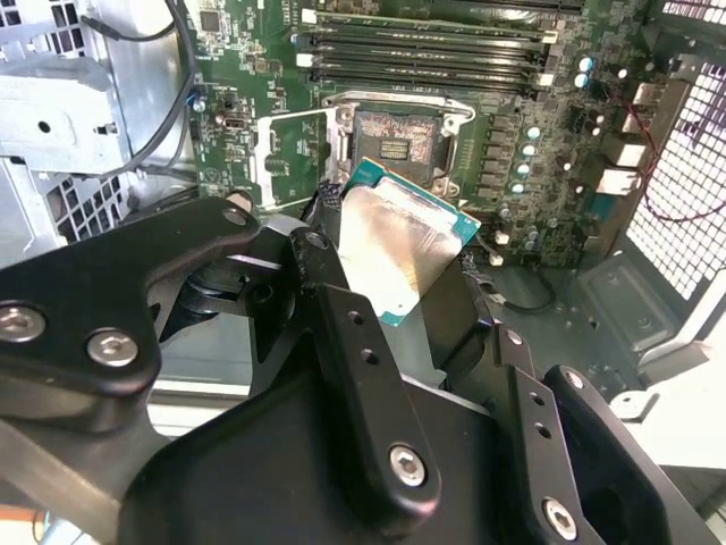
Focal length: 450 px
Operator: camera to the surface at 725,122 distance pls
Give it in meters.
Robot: 0.230 m
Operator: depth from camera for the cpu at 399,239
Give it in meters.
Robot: 0.144 m
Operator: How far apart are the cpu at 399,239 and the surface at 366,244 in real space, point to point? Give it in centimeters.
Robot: 1.1 cm
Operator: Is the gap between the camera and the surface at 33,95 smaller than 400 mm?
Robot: Yes
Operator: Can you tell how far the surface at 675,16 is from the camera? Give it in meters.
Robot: 0.241 m
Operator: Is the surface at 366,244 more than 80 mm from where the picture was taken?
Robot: Yes
